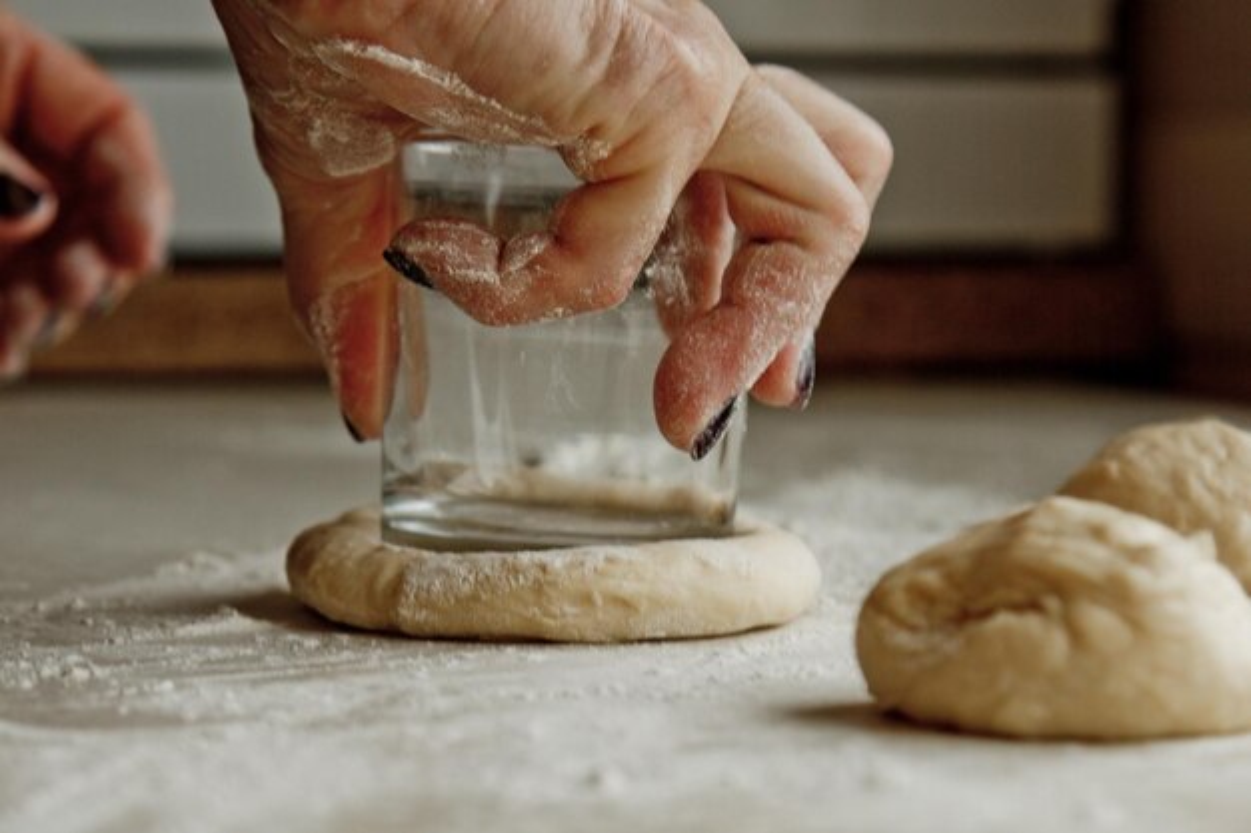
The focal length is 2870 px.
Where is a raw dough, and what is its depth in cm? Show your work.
Position in the image: (556, 586)
Edge pixels: (288, 578), (816, 590)
Apparent span = √((816 - 288)² + (590 - 578)²) = 528 px
Physical span ≈ 10.7 cm
Depth = focal length · physical span / apparent span = 2870 · 10.7 / 528 = 58.2 cm
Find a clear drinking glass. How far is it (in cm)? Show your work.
Position in the image: (534, 398)
Edge pixels: (414, 146), (602, 542)
Apparent span = √((602 - 414)² + (542 - 146)²) = 438 px
Physical span ≈ 9.3 cm
Depth = focal length · physical span / apparent span = 2870 · 9.3 / 438 = 60.9 cm
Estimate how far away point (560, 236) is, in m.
0.546
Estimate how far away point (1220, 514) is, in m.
0.567
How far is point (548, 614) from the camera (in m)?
0.574
